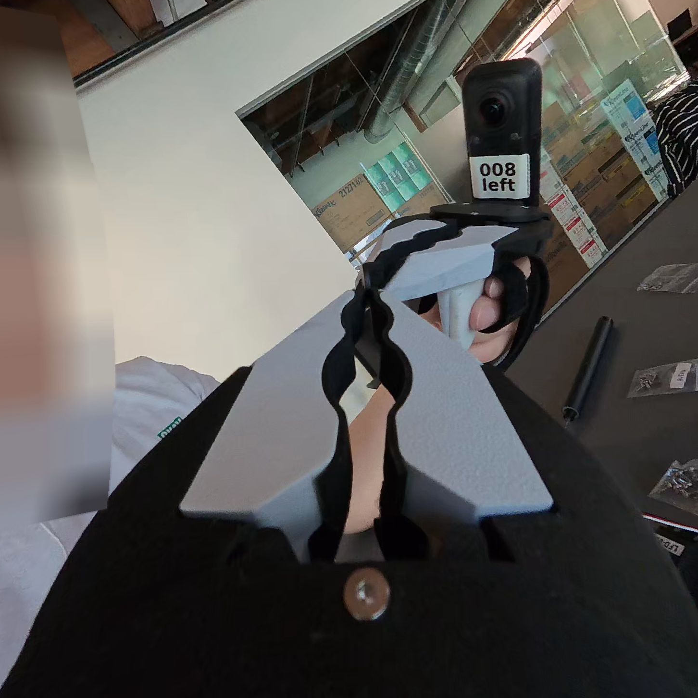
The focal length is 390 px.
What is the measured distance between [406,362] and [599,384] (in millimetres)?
371

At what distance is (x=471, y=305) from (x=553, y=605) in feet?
0.52

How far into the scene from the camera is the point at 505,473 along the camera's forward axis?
0.07 meters

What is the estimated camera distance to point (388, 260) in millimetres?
168

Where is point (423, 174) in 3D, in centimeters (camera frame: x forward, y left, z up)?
(266.9, -55.3, 126.8)

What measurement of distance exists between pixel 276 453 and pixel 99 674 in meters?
0.04

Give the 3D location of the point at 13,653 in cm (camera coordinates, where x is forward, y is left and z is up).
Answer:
(26.9, 20.4, -18.6)

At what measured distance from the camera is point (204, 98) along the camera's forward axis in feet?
7.29

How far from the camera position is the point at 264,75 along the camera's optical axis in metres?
2.31

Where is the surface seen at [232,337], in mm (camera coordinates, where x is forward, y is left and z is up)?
(2317, 660, 81)

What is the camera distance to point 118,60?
2.02 metres

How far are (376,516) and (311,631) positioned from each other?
0.42m

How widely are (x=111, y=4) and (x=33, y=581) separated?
2.94 metres

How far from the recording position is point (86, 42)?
7.141ft

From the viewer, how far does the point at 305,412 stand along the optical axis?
8.4cm

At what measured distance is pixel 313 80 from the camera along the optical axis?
3538 millimetres

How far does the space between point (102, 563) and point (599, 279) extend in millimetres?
651

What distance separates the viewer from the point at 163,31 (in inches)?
80.62
